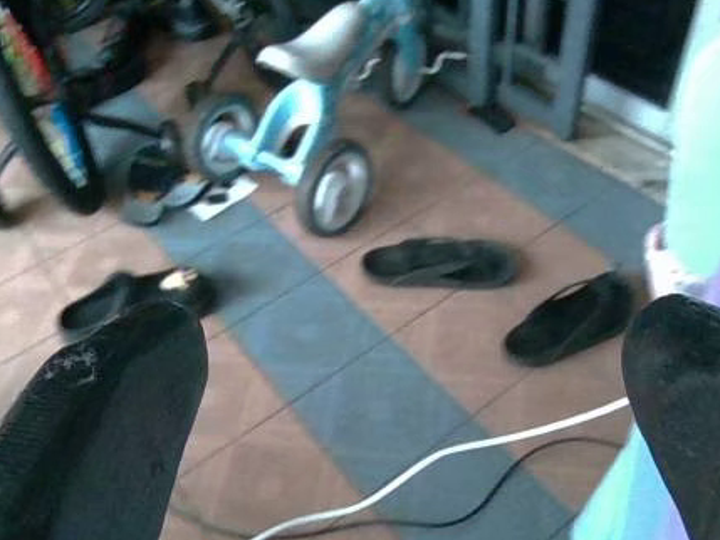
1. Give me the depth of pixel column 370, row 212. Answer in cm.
121.1
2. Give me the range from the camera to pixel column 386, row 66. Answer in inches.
51.9
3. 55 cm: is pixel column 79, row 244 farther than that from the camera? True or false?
True
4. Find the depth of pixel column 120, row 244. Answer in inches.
48.4
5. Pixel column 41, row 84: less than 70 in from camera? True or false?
True
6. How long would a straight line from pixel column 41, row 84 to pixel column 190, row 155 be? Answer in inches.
11.1
